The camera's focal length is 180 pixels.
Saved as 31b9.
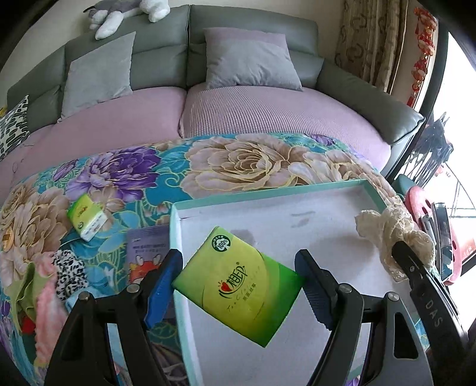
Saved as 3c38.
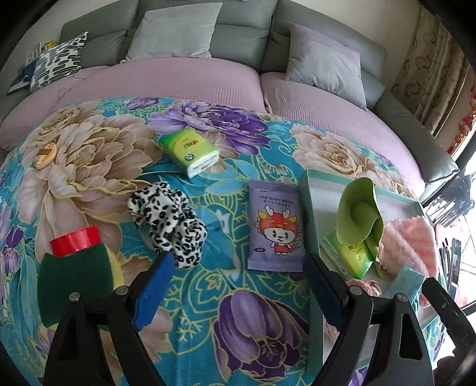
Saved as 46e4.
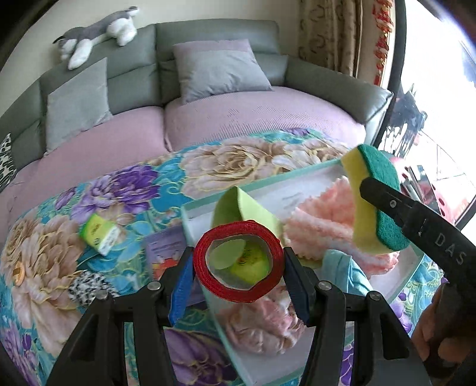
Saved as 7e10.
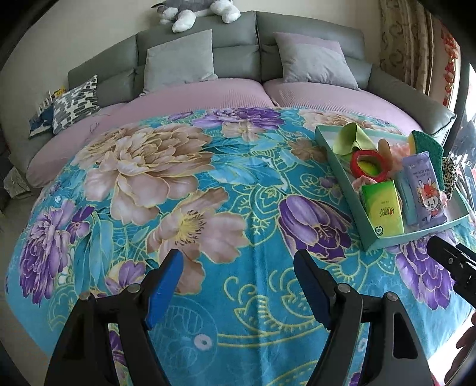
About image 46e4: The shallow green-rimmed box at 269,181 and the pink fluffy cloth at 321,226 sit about 10 cm from each other.
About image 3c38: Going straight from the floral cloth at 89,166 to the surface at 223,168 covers 18 cm.
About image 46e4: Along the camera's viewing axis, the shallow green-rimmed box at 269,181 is 26 cm out.
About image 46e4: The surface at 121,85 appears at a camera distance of 61 cm.
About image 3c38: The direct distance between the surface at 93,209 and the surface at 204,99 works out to 30 cm.
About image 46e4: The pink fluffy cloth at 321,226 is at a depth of 19 cm.
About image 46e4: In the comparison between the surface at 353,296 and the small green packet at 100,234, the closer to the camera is the surface at 353,296.
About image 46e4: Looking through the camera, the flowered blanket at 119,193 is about 28 cm away.
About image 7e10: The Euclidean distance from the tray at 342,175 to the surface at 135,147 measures 37 cm.
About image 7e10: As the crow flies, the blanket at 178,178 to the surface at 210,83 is 63 cm.
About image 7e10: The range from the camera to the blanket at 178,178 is 25 cm.
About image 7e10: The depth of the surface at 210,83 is 65 cm.
